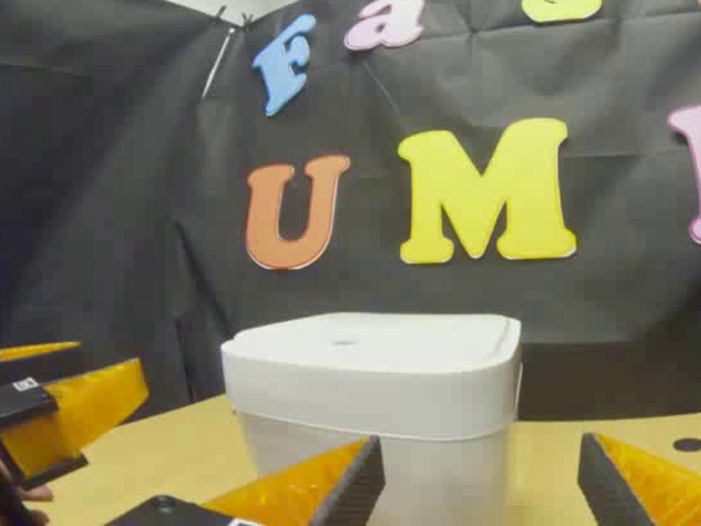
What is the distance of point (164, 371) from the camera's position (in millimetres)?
1076

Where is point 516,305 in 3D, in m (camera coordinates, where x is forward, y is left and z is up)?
(0.691, -0.298, -0.089)

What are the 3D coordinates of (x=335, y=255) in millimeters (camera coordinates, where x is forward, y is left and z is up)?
(924, 34, 19)

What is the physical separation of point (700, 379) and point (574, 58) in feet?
2.548

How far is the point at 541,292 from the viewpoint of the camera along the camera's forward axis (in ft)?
2.178

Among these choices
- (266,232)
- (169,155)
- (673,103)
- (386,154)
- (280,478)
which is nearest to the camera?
(280,478)

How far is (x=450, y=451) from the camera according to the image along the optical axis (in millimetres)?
206

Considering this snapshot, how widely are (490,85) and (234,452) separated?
95.4 centimetres

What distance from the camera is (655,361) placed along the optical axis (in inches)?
21.19

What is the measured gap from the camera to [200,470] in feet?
1.867

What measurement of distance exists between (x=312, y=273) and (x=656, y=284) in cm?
72.6

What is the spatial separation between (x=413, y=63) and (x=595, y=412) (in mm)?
949

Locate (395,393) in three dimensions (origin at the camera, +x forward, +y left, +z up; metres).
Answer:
(0.213, -0.022, -0.081)

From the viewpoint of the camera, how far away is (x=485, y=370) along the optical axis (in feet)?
0.674

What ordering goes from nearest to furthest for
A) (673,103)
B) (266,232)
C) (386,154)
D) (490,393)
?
(490,393), (673,103), (386,154), (266,232)

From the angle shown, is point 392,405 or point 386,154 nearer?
point 392,405

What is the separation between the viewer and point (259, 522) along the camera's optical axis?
85 mm

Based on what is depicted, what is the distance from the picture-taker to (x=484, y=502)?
207mm

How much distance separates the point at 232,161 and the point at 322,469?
45.64 inches

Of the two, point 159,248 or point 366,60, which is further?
point 159,248

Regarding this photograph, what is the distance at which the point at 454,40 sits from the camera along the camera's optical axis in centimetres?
80.7

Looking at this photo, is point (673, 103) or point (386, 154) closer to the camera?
point (673, 103)

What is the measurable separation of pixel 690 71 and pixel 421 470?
861 millimetres
